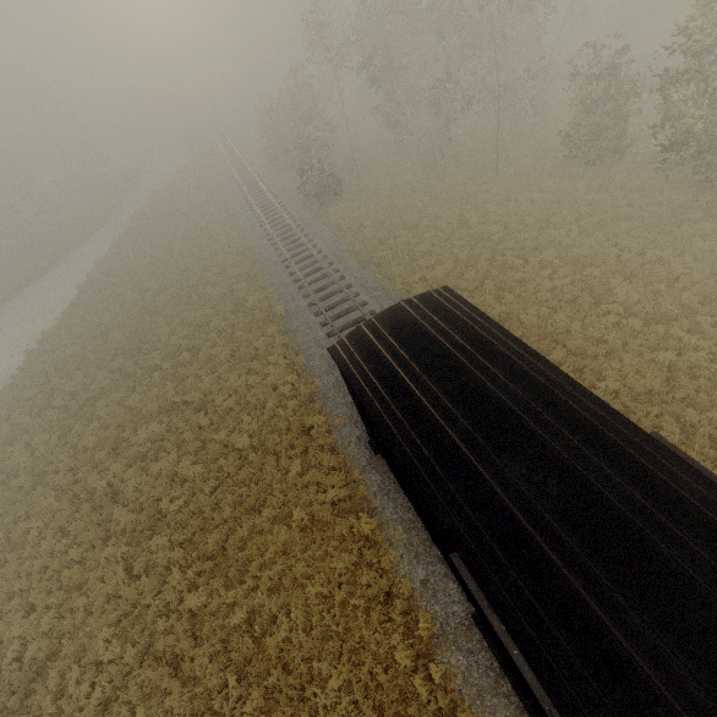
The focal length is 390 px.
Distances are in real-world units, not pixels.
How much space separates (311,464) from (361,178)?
25.4m

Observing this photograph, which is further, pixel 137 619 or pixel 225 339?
pixel 225 339

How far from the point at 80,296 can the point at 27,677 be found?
27814 millimetres

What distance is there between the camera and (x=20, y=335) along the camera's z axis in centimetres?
3065

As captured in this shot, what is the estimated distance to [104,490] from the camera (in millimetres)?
15646

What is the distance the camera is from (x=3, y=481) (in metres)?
17.9

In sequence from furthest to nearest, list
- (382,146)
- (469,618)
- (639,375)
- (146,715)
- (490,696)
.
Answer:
(382,146) → (639,375) → (146,715) → (469,618) → (490,696)

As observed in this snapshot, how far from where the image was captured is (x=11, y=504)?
663 inches

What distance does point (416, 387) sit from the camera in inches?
306

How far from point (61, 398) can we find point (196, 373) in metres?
8.83

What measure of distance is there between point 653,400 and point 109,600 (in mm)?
17915

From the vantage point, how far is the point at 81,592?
12.8 m

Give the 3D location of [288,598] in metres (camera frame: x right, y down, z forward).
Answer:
(-2.02, 6.85, 11.02)

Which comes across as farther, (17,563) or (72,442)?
(72,442)

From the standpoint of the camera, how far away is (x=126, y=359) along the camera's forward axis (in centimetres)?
2234

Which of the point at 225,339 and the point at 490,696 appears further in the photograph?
the point at 225,339

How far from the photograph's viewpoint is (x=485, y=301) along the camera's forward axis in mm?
17611

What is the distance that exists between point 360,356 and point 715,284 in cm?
1416

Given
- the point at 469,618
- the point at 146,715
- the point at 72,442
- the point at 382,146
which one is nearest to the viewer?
the point at 469,618

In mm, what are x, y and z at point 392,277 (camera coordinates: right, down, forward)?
(1713, -4212, 20421)

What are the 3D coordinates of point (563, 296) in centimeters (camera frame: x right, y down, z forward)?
(808, -244, 1574)
